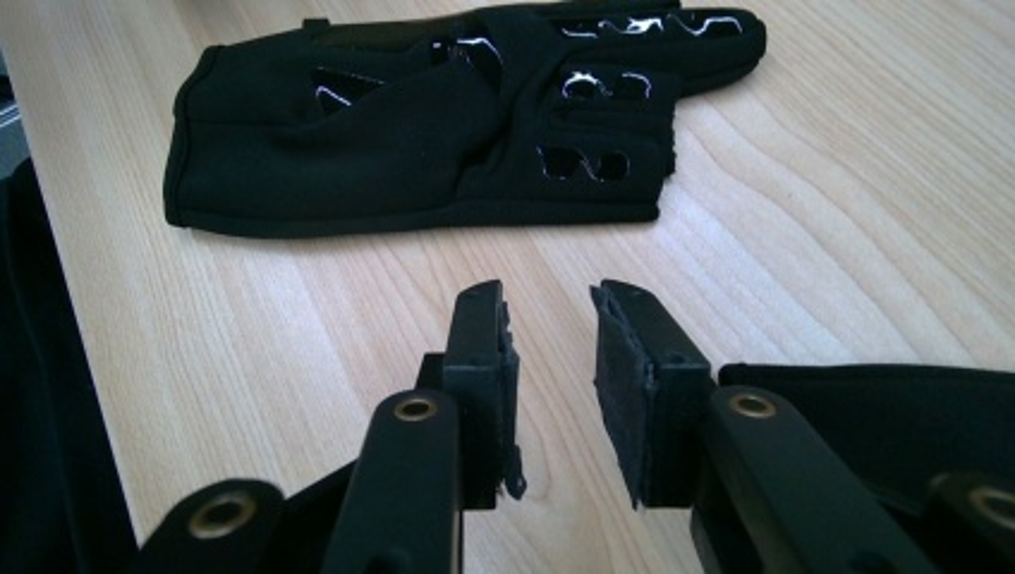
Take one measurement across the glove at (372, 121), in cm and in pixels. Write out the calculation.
Real size ≈ 18.1 cm
Endpoints: (176, 131), (671, 108)
Apparent size = sqrt((671 - 176)^2 + (131 - 108)^2) = 496 px
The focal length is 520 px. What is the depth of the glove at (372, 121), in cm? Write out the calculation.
Distance from the camera = focal length * real size / apparent size = 520 * 18.1 / 496 = 19.0 cm
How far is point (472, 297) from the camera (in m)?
0.098
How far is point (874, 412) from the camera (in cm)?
13.8
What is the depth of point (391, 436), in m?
0.065
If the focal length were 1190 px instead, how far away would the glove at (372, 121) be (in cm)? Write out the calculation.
Distance from the camera = focal length * real size / apparent size = 1190 * 18.1 / 496 = 43.4 cm
